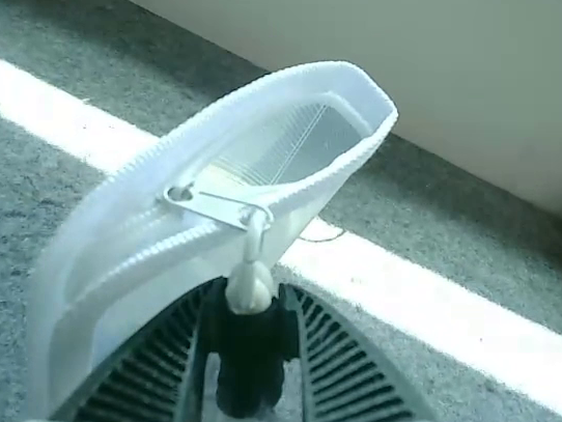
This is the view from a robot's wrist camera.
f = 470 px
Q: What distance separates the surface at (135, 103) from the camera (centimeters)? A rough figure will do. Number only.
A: 43
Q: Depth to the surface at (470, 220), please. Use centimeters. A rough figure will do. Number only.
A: 49
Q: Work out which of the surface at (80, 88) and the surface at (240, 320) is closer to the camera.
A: surface at (240, 320)
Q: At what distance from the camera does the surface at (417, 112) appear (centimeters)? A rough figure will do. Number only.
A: 52
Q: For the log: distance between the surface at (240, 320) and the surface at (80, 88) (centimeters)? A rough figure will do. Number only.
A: 37
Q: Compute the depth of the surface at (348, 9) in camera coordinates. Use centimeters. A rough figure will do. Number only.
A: 47
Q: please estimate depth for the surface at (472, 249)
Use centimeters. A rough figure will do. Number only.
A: 46
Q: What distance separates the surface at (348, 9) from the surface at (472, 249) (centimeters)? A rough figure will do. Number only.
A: 27
